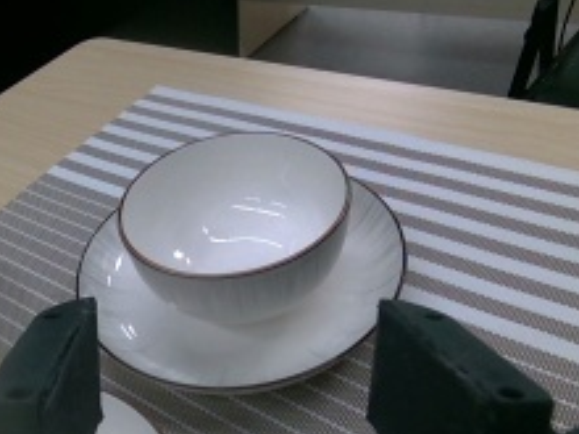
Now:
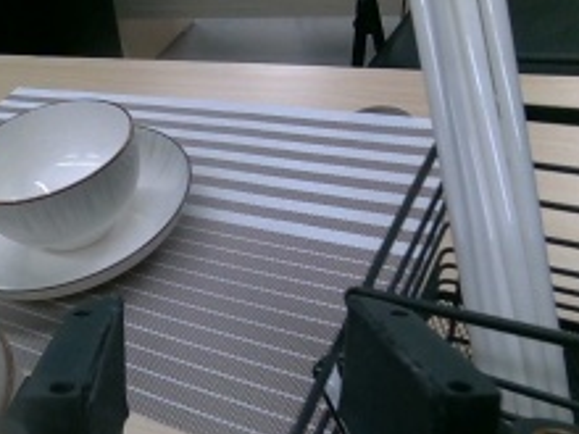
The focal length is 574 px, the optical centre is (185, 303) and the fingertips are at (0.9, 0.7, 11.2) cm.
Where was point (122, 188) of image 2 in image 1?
[328, 263]
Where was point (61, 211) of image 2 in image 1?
[254, 291]
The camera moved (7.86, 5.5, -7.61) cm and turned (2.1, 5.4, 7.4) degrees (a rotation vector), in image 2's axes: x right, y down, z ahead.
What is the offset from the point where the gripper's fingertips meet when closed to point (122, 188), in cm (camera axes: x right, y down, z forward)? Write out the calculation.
Same point in image 1: (328, 263)
Lens distortion: small
With the camera's turn undone = (328, 263) rotated by (-2.1, -5.4, -7.4) degrees = (267, 270)
Parallax in x = 267 - 122 = 145 px
Pixels from centre = 267 - 185 = 82 px
Depth = (focal length · move right - pixels from centre · move ahead) / parallax = (574 · 7.86 - 82 · (-7.61)) / 145 = (4511.64 - (-624.02)) / 145 = 5135.66 / 145 = 35.4 cm
Right of the camera = (x - centre x) · depth / focal length = (122 - 185) · 35.4 / 574 = -3.9 cm
Down from the camera = (y - centre y) · depth / focal length = (188 - 303) · 35.4 / 574 = -7.1 cm
From the fingertips = (right, down, depth) - fingertips = (-3.9, -7.1, 35.4) - (0.9, 0.7, 11.2) = (-4.8, -7.8, 24.2) cm
Between the fingers? no
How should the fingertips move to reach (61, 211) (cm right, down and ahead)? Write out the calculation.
Same point in image 1: (254, 291)
Lens distortion: small
With the camera's turn undone = (254, 291) rotated by (-2.1, -5.4, -7.4) degrees = (199, 307)
Parallax in x = 199 - 61 = 138 px
Pixels from centre = 199 - 185 = 14 px
Depth = (focal length · move right - pixels from centre · move ahead) / parallax = (574 · 7.86 - 14 · (-7.61)) / 138 = (4511.64 - (-106.54)) / 138 = 4618.18 / 138 = 33.5 cm
Right of the camera = (x - centre x) · depth / focal length = (61 - 185) · 33.5 / 574 = -7.2 cm
Down from the camera = (y - centre y) · depth / focal length = (211 - 303) · 33.5 / 574 = -5.4 cm
From the fingertips = (right, down, depth) - fingertips = (-7.2, -5.4, 33.5) - (0.9, 0.7, 11.2) = (-8.1, -6.1, 22.3) cm
Between the fingers? no
